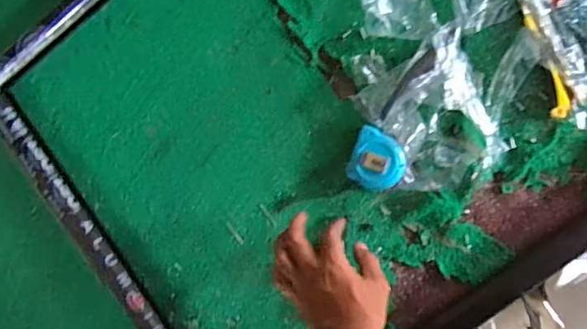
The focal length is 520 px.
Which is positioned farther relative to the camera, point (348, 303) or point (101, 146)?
point (101, 146)

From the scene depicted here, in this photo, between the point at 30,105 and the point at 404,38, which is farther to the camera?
the point at 30,105

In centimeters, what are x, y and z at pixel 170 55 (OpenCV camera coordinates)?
(-17.0, -15.2, 72.8)

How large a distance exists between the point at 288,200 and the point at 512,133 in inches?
11.60

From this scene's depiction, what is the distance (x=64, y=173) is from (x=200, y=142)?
0.628 feet

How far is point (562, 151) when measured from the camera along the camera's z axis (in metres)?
0.612

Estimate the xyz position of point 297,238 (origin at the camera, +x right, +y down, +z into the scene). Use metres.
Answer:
(0.004, 0.081, 0.569)

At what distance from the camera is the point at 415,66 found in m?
0.631

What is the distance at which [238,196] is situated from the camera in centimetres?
70.3

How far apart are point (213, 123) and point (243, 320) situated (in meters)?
0.267

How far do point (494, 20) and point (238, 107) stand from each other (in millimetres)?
348

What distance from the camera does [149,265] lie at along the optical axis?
720 millimetres

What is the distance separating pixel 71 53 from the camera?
0.746m

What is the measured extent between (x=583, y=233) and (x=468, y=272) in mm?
144

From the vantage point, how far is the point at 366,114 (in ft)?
2.111

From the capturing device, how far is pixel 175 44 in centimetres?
72.8

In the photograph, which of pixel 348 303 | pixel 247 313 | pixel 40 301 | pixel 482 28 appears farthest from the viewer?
pixel 40 301

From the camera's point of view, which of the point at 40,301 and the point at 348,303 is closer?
the point at 348,303

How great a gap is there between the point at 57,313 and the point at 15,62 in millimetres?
362

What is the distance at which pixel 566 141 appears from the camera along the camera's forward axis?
0.610 metres

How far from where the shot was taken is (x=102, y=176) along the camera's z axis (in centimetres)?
73.4

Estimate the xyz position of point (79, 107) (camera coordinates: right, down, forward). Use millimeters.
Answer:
(-301, -80, 740)

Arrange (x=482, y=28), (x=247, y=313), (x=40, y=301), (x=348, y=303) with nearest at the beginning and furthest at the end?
1. (x=348, y=303)
2. (x=482, y=28)
3. (x=247, y=313)
4. (x=40, y=301)
